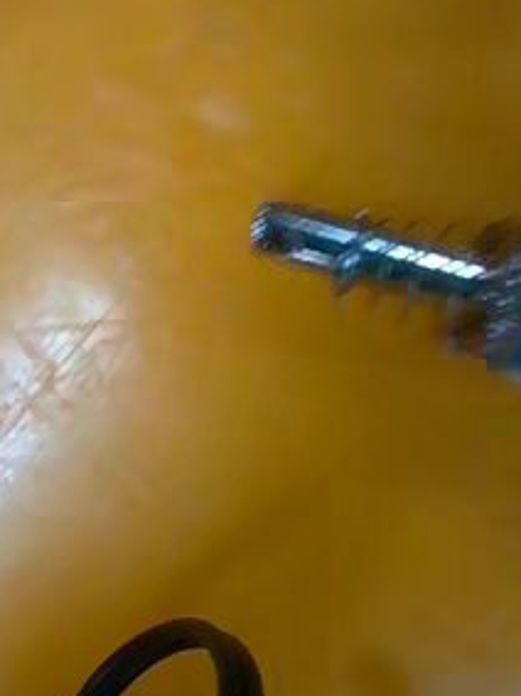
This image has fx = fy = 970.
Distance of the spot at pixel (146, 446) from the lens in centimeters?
About 10.9 centimetres
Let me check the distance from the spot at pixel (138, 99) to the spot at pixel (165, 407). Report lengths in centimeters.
About 3.3 centimetres
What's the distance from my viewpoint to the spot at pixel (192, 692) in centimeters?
About 11.2 centimetres
